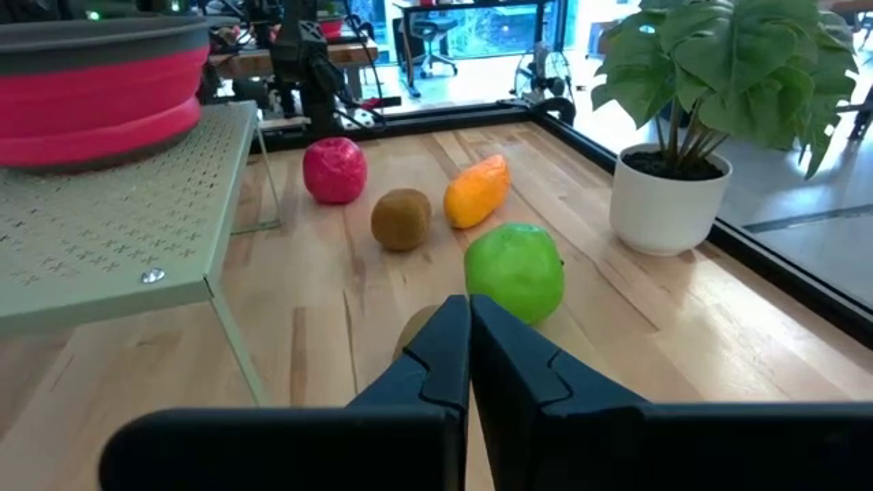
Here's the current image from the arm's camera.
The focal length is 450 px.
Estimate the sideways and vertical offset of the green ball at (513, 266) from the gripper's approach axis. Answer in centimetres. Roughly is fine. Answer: 4 to the right, 7 down
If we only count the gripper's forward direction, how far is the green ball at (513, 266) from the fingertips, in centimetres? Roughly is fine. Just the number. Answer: 19
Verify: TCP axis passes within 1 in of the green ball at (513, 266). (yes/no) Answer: no
